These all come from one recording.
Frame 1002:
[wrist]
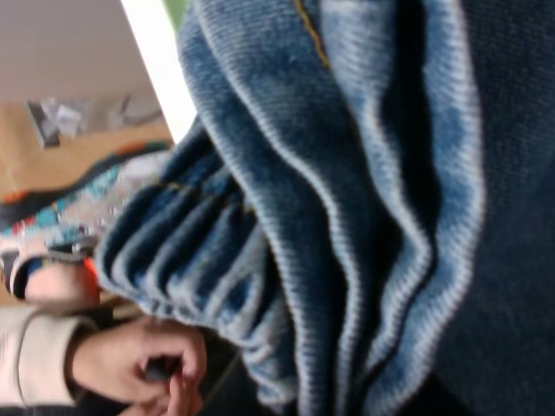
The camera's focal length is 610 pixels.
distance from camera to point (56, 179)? 1494 millimetres
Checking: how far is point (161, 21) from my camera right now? 300 millimetres
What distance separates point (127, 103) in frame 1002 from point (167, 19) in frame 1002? 792 millimetres
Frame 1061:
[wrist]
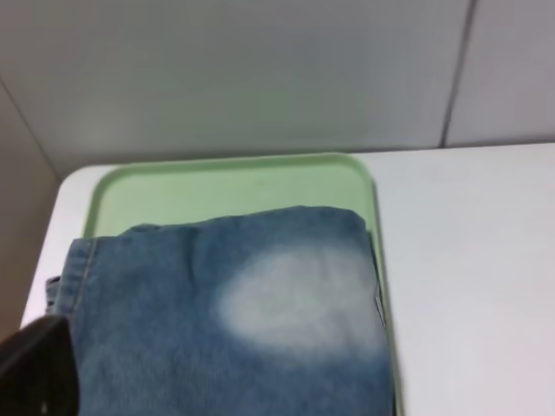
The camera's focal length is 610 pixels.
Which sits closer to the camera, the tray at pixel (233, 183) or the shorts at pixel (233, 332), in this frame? The shorts
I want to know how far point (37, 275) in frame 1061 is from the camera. 550 millimetres
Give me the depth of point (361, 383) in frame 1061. 419 millimetres
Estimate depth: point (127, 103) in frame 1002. 1056 millimetres
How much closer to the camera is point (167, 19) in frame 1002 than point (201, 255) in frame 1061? 194 millimetres
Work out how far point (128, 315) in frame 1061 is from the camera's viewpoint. 460 millimetres
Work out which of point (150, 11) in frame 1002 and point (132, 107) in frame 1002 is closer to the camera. Point (150, 11) in frame 1002
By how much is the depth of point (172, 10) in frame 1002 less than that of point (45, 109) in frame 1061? 268 millimetres
